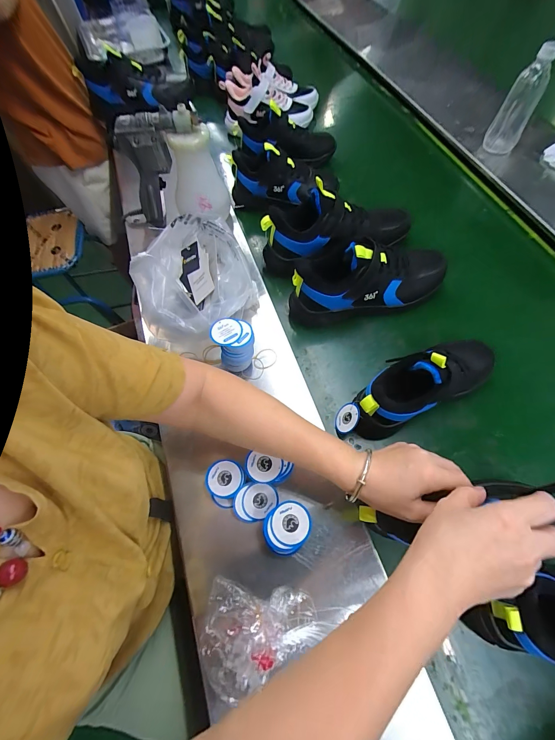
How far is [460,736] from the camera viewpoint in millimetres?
331

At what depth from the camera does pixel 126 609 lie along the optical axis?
11.07 inches

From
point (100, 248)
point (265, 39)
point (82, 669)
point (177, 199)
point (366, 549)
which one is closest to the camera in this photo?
point (82, 669)

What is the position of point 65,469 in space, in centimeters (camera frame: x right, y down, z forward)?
(-15.4, 7.2, 22.2)

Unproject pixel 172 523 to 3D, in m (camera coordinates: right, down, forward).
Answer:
(-0.158, 0.231, 0.460)

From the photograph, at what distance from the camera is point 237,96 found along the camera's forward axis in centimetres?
75.8

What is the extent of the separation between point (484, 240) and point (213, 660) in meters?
0.868

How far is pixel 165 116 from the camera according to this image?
0.491 meters

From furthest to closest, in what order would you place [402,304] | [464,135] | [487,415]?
[464,135], [402,304], [487,415]

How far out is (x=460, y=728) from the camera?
33.4 centimetres

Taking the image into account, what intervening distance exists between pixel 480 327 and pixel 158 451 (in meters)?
0.604

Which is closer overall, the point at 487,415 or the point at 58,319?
the point at 58,319

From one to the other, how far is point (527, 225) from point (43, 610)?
0.953 m

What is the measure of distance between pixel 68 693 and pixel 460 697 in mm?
404

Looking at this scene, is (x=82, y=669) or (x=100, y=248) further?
(x=100, y=248)

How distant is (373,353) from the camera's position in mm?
544

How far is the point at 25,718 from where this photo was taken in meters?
0.182

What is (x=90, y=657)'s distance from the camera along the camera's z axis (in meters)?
0.227

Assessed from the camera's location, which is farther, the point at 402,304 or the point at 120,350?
the point at 402,304

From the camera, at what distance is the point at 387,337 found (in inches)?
21.82

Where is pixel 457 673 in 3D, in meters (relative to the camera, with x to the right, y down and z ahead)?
(0.209, 0.351, 0.354)

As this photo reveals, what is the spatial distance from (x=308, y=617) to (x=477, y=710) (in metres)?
0.209

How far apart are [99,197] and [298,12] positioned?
39.04 inches
